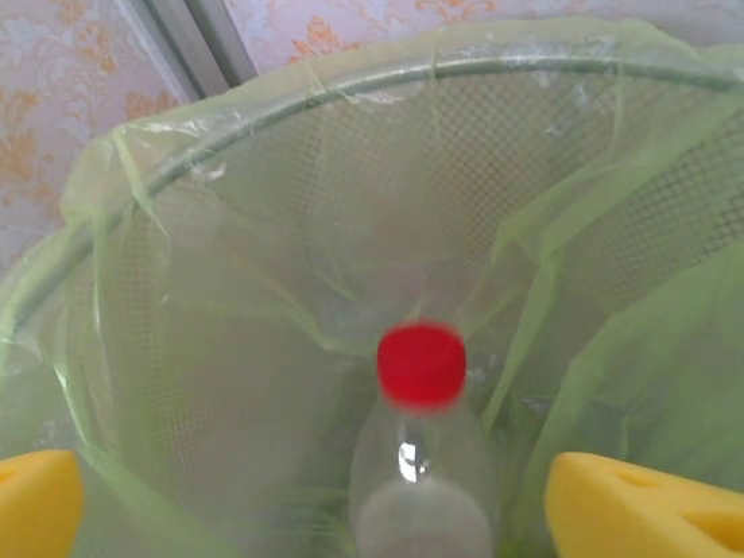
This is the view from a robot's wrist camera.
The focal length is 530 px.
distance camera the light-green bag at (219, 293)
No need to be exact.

22 cm.

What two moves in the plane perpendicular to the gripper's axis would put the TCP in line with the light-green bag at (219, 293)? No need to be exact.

4 cm to the left, 3 cm down.

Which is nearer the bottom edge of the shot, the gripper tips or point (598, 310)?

The gripper tips.

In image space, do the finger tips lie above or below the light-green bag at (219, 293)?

Below.

